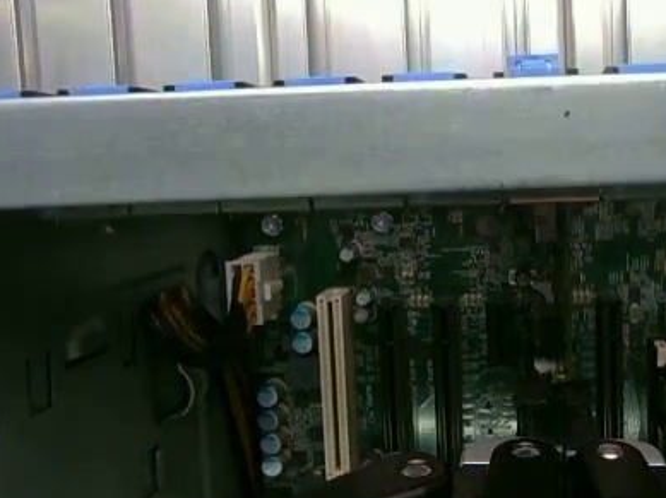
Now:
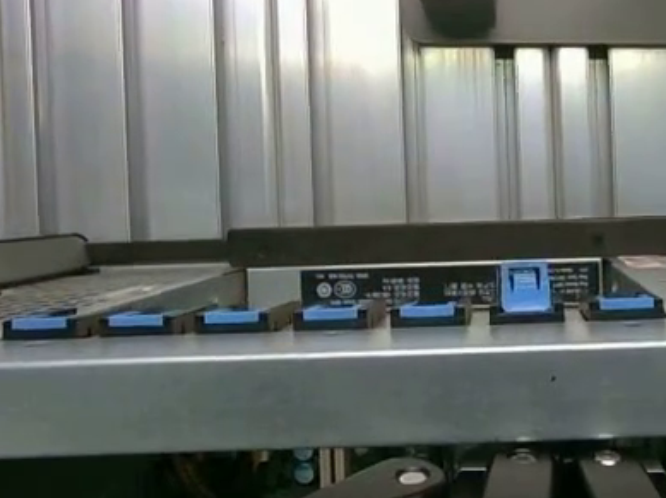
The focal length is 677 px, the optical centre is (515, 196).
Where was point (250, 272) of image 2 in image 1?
hidden
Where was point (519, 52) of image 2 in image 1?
out of view
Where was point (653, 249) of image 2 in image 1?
out of view
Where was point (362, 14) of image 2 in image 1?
out of view
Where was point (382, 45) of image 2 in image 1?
out of view
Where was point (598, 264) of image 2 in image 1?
hidden
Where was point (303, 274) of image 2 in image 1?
hidden
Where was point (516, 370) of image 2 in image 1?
[525, 105]
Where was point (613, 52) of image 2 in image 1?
out of view
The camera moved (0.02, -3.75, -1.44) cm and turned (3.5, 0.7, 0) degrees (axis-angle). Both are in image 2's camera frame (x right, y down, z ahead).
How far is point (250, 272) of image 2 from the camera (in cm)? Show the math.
Match in image 1: hidden, so can't triangulate
Depth ≈ 26.9 cm
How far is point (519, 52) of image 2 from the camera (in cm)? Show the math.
Match in image 1: out of view, so can't triangulate
Depth ≈ 28.5 cm
